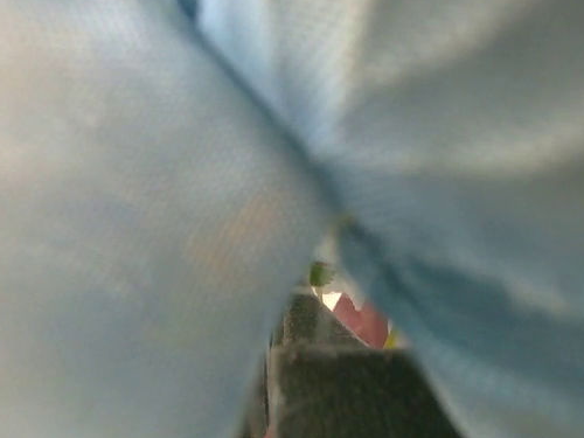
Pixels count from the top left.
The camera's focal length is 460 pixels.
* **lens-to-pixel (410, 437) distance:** 1 in
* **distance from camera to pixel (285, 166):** 4 in
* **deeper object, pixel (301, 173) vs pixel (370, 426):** pixel (301, 173)
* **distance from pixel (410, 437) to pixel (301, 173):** 3 in
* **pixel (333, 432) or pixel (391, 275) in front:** pixel (333, 432)
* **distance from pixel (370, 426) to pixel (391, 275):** 3 in
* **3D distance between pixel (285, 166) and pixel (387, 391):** 3 in
